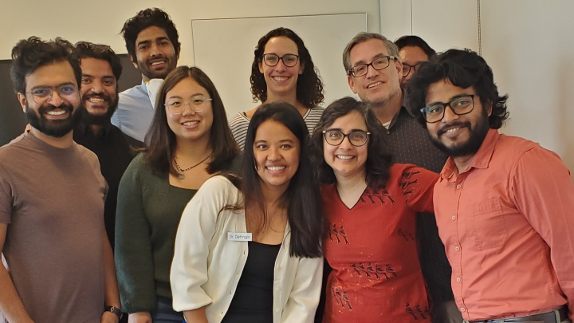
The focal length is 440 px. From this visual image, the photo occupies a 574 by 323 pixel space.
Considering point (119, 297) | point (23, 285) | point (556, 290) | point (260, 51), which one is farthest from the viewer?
point (260, 51)

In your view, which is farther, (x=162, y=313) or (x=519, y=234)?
(x=162, y=313)

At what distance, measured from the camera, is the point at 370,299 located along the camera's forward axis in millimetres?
1752

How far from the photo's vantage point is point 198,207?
1.82 m

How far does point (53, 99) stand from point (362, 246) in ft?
4.72

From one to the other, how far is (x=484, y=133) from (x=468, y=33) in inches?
47.0

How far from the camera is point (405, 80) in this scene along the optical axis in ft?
8.95

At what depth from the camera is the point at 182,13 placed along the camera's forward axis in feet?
15.4

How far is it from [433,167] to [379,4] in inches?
125

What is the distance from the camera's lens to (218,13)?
15.5 feet

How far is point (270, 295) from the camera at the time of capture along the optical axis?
188 centimetres

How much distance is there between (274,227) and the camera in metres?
1.93

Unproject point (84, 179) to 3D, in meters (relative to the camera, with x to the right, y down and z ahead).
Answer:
(-0.94, 0.08, 2.03)

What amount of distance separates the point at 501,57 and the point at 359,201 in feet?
3.43

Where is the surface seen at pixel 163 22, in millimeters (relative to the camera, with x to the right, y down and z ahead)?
(-869, -972, 3080)

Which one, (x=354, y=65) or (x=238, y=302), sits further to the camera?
(x=354, y=65)

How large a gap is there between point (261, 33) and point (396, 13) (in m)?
1.45

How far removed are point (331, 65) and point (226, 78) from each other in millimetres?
1166

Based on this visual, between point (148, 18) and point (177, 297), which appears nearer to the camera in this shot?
point (177, 297)

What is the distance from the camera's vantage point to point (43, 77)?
73.6 inches

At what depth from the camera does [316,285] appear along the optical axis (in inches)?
75.7

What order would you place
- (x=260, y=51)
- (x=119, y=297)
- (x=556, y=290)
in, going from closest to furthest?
(x=556, y=290)
(x=119, y=297)
(x=260, y=51)

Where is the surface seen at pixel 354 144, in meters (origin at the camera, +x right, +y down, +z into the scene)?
(0.28, -0.07, 1.84)
